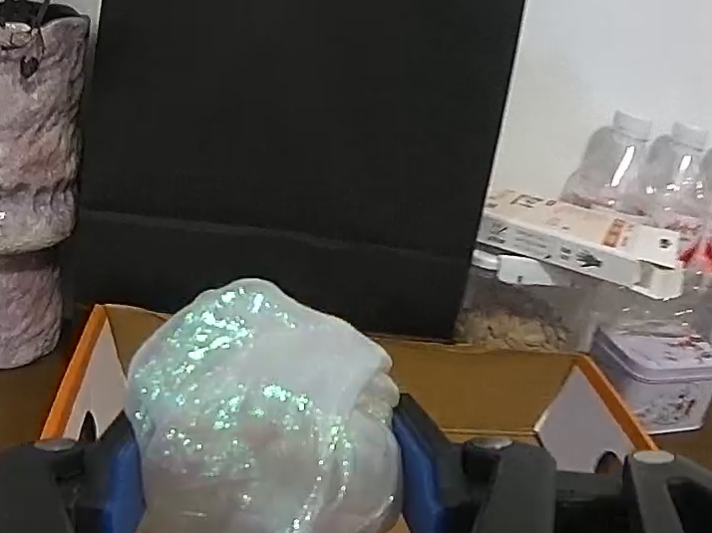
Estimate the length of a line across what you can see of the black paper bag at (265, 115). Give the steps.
Real span ≈ 25.2 cm
Edges: (88, 88), (493, 151)
Span in pixels = sqrt((493 - 88)^2 + (151 - 88)^2) = 410 px
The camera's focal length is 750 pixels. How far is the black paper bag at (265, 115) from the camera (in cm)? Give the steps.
Depth = focal length * real span / span in pixels = 750 * 25.2 / 410 = 46.1 cm
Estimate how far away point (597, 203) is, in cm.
57.2
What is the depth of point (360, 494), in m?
0.12
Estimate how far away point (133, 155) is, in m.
0.45
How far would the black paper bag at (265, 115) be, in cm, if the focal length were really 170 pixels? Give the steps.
Depth = focal length * real span / span in pixels = 170 * 25.2 / 410 = 10.4 cm
